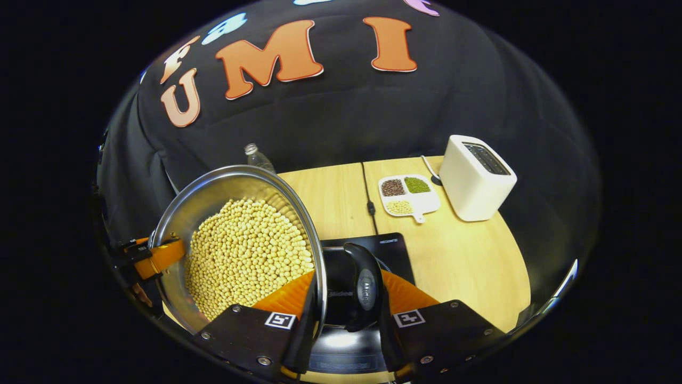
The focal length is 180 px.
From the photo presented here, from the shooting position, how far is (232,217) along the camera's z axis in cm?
18.6

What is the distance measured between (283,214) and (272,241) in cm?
3.7

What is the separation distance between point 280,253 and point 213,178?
132 millimetres

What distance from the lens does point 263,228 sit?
0.179 metres

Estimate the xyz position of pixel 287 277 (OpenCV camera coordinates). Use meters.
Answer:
(-0.055, 0.094, 0.149)

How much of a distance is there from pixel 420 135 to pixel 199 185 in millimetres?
649

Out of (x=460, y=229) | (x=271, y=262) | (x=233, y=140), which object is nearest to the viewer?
(x=271, y=262)

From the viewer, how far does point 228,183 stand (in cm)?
17.4

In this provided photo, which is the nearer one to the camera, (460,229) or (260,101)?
(460,229)

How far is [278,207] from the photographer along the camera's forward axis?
0.181 metres

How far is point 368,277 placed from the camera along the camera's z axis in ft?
0.360

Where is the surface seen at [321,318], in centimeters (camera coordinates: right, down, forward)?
(-1.4, 8.9, 8.3)

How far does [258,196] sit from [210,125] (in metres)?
0.528

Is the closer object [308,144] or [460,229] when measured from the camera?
[460,229]

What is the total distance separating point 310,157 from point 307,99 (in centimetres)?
24.9

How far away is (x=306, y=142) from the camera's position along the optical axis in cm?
55.4

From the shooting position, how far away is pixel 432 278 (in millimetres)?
237

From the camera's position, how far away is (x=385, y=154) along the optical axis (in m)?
0.613

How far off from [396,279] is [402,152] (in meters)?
0.591

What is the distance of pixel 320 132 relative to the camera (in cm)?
52.5

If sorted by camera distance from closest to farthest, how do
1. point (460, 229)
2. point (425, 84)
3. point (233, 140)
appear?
point (460, 229), point (425, 84), point (233, 140)

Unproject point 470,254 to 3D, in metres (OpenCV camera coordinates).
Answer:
(0.252, 0.129, 0.245)
